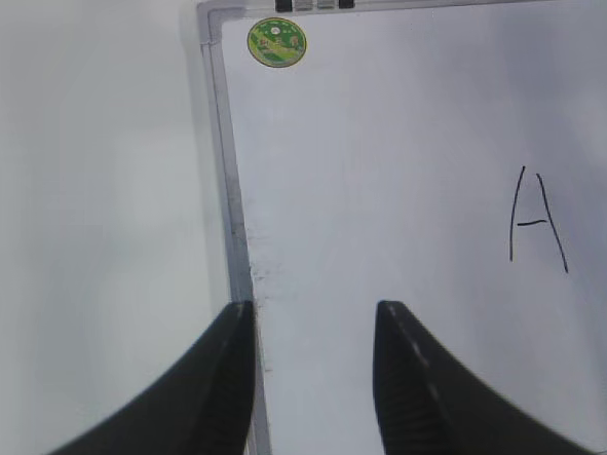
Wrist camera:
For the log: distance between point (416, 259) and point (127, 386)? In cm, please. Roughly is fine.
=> Approx. 24 cm.
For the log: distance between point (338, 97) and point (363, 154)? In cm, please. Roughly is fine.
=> Approx. 6 cm.
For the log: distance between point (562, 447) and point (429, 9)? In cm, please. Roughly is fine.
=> Approx. 50 cm.
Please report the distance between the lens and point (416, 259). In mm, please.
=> Approx. 418 mm.
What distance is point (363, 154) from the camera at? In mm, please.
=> Approx. 440 mm.
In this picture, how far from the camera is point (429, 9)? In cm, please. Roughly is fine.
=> Approx. 49 cm.
